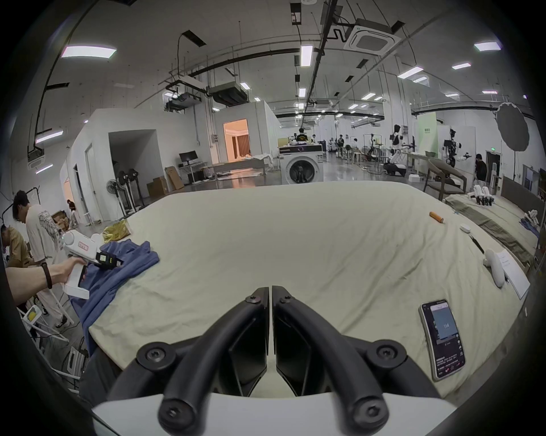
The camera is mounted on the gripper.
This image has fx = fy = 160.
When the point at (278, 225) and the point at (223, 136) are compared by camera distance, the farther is the point at (223, 136).
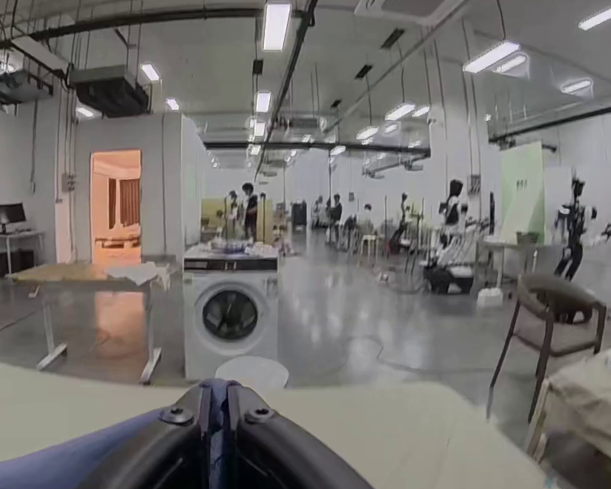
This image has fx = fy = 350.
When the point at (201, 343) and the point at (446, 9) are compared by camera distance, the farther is the point at (446, 9).
